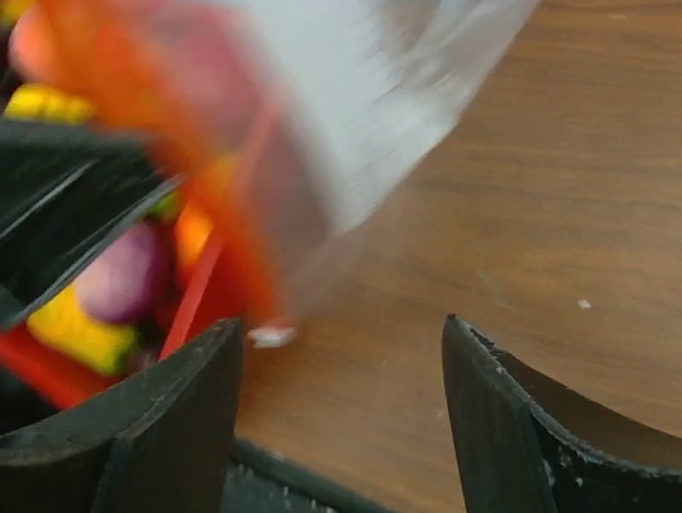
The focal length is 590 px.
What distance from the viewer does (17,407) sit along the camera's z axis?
1.530ft

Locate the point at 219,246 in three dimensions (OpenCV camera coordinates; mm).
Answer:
(-75, -6, 363)

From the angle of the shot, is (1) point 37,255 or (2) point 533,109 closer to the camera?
(1) point 37,255

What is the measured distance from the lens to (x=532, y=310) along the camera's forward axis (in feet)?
1.156

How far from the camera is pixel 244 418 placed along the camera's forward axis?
16.84 inches

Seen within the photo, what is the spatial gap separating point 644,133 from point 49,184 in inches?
12.32

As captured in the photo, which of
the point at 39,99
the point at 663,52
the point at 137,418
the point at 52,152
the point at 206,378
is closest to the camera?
the point at 137,418

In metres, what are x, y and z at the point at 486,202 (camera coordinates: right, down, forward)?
(0.092, -0.035, 0.372)

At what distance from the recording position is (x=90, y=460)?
0.203ft

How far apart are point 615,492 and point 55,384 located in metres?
0.426

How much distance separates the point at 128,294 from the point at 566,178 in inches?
11.24

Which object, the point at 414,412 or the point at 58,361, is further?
the point at 58,361

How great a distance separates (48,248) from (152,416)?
0.127 meters

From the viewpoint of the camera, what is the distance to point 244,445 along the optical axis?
425 mm

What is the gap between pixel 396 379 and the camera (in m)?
0.383

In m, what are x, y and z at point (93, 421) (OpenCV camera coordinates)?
(-0.034, 0.023, 0.080)

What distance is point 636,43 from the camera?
0.345m

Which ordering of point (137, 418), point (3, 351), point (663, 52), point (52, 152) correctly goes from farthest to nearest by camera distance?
point (3, 351), point (663, 52), point (52, 152), point (137, 418)

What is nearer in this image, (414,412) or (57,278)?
(57,278)

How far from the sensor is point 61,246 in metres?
0.191

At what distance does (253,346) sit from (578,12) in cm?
31.2

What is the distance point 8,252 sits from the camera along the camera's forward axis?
0.182m

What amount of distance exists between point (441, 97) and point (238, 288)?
0.189 meters
